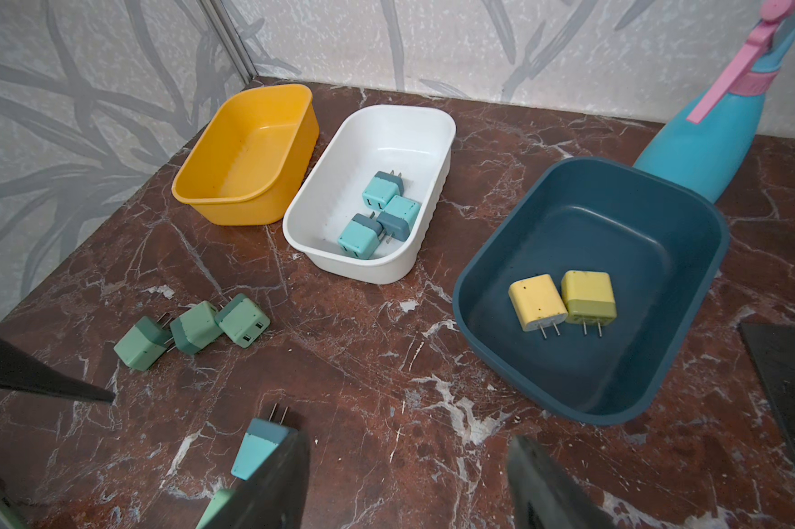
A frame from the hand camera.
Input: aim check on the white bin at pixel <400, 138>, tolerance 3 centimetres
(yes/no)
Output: No.
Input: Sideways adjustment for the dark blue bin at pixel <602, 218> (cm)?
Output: I'd say 23.0 centimetres to the right.
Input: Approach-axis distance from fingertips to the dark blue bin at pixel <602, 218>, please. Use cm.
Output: Approximately 29.1 centimetres.
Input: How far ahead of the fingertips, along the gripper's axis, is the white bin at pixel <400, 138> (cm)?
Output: 44.3 centimetres forward.
